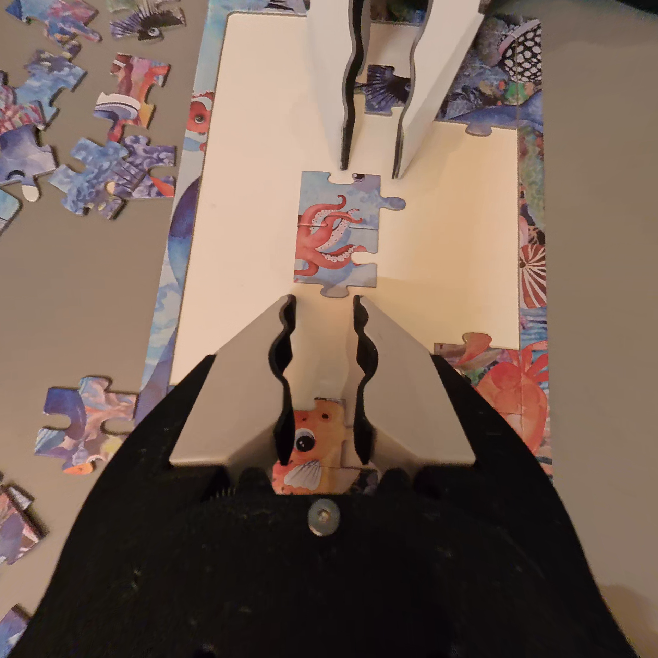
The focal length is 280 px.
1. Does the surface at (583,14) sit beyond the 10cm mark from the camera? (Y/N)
Y.
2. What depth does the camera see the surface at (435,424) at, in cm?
7.2cm.
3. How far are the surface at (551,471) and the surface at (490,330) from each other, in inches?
3.1in.
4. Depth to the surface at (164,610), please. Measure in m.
0.040m.
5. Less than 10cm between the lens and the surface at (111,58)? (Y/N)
N.
